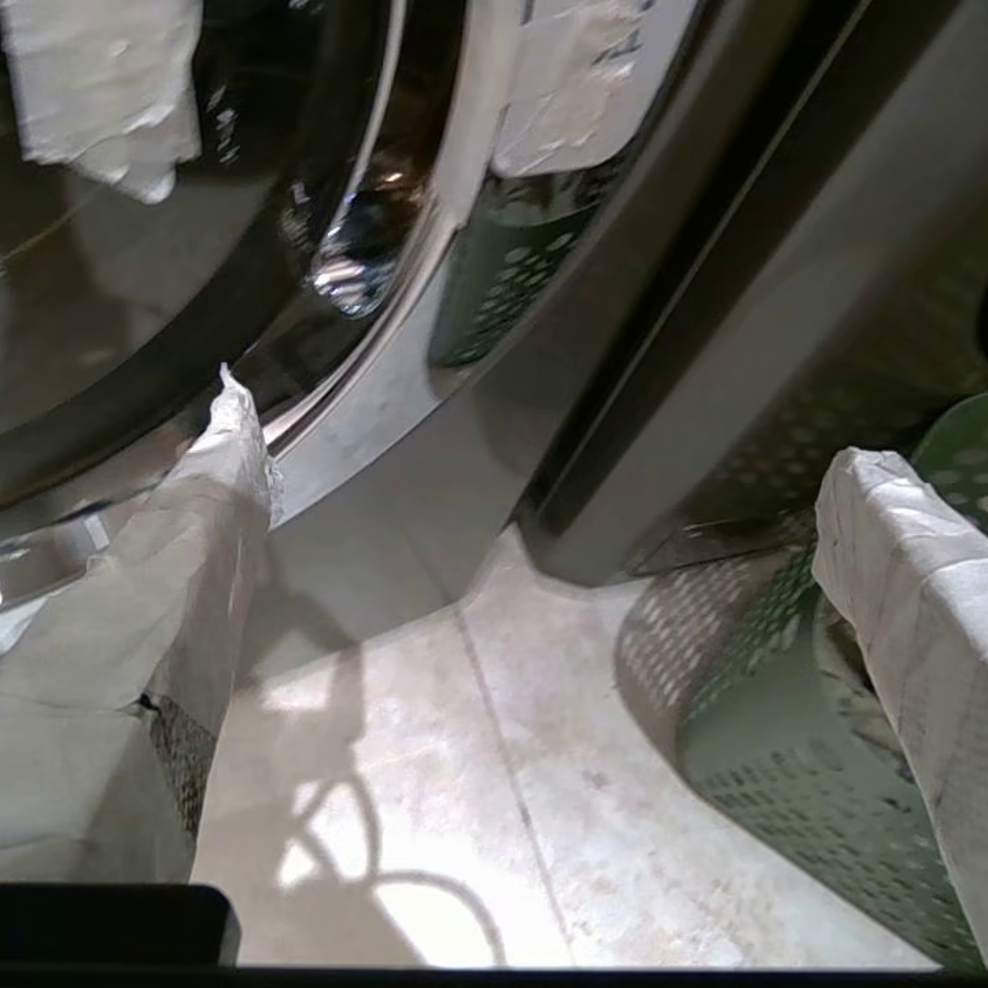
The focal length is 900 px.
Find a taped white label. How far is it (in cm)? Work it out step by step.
Pixel: (95, 52)
Endpoints: (17, 101), (195, 101)
Apparent span = 195 - 17 = 178 px
True span: about 3.4 cm
Depth = focal length * true span / apparent span = 900 * 3.4 / 178 = 17.2 cm
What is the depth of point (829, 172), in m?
0.316
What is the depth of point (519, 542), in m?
0.774
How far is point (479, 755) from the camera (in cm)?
69.9
